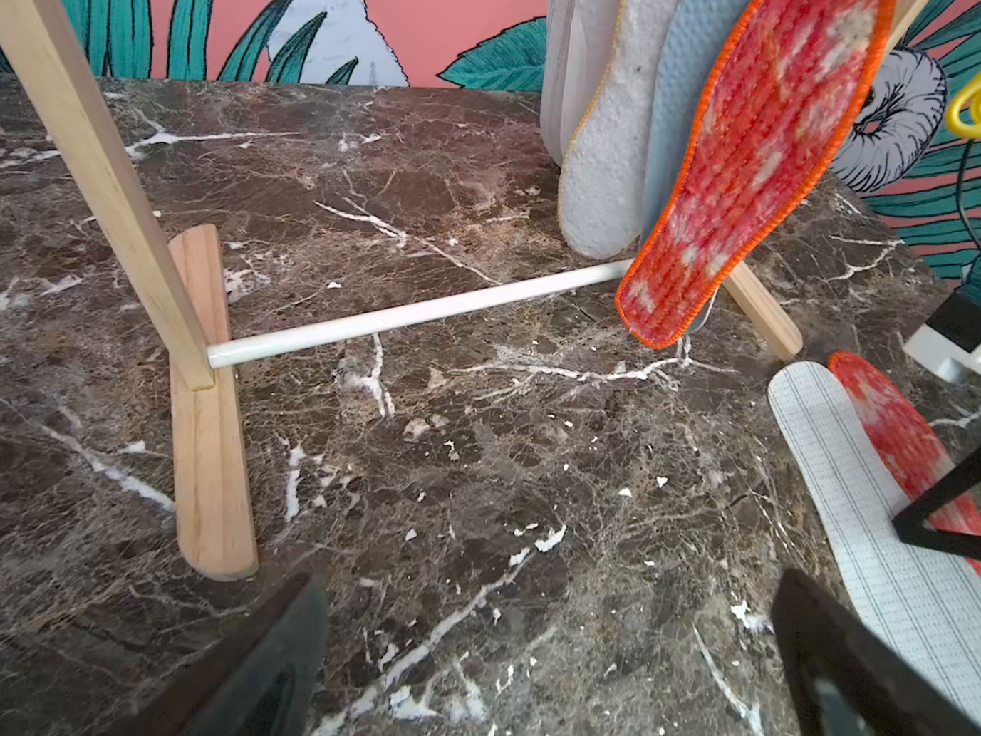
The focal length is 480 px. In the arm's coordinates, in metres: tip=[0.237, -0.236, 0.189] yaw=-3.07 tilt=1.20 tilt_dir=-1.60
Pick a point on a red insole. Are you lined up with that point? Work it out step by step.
Red insole: at (760, 131)
Spot straight below the gripper: (443, 696)
Gap right in the image ≈ 0.113 m
Gap up in the image ≈ 0.209 m
Image right, in the arm's axes = (cos(yaw), sin(yaw)) = (cos(-3.07), sin(-3.07)) = (-0.997, -0.072)
Image up, in the arm's axes = (-sin(yaw), cos(yaw)) = (0.072, -0.997)
Move = gap right * image right + gap up * image up = 0.113 * (-0.997, -0.072) + 0.209 * (0.072, -0.997) = (-0.098, -0.217) m
Goal = tip + move = (0.237, -0.236) + (-0.098, -0.217) = (0.139, -0.453) m
Distance to move = sqrt((-0.098)^2 + (-0.217)^2) = 0.238 m
Lined up (within 0.02 m)? 0.238 >= 0.02, so no
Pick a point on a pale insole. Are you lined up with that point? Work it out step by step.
Pale insole: at (605, 169)
Spot straight below the gripper: (443, 696)
Gap right in the image ≈ 0.065 m
Gap up in the image ≈ 0.283 m
Image right, in the arm's axes = (cos(yaw), sin(yaw)) = (cos(-3.07), sin(-3.07)) = (-0.997, -0.072)
Image up, in the arm's axes = (-sin(yaw), cos(yaw)) = (0.072, -0.997)
Move = gap right * image right + gap up * image up = 0.065 * (-0.997, -0.072) + 0.283 * (0.072, -0.997) = (-0.044, -0.287) m
Goal = tip + move = (0.237, -0.236) + (-0.044, -0.287) = (0.193, -0.523) m
Distance to move = sqrt((-0.044)^2 + (-0.287)^2) = 0.290 m
Lined up (within 0.02 m)? 0.290 >= 0.02, so no
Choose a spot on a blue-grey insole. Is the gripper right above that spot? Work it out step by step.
Blue-grey insole: at (681, 81)
Spot straight below the gripper: (443, 696)
Gap right in the image ≈ 0.082 m
Gap up in the image ≈ 0.258 m
Image right, in the arm's axes = (cos(yaw), sin(yaw)) = (cos(-3.07), sin(-3.07)) = (-0.997, -0.072)
Image up, in the arm's axes = (-sin(yaw), cos(yaw)) = (0.072, -0.997)
Move = gap right * image right + gap up * image up = 0.082 * (-0.997, -0.072) + 0.258 * (0.072, -0.997) = (-0.063, -0.263) m
Goal = tip + move = (0.237, -0.236) + (-0.063, -0.263) = (0.174, -0.499) m
Distance to move = sqrt((-0.063)^2 + (-0.263)^2) = 0.270 m
Lined up (within 0.02 m)? 0.270 >= 0.02, so no
